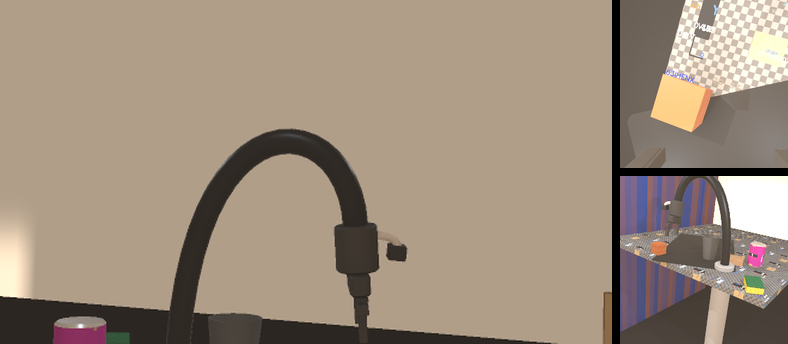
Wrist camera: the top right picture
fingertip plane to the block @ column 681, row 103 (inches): 1.8
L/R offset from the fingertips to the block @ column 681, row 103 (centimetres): left 4.4
